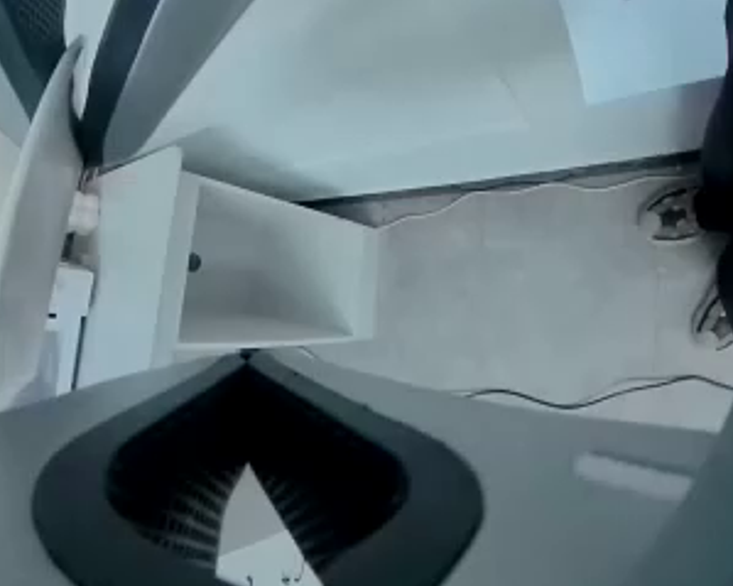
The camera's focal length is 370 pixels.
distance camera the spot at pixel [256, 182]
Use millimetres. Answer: 976 mm or so.
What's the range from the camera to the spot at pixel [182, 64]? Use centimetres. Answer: 7.7 cm.
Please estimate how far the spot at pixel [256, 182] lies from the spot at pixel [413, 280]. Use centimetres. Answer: Looks like 51.7 cm.
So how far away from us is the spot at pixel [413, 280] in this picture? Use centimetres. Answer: It's 105.5 cm away.
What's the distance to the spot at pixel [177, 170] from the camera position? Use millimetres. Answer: It's about 524 mm away.
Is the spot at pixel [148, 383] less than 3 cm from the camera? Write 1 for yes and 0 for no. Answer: 0
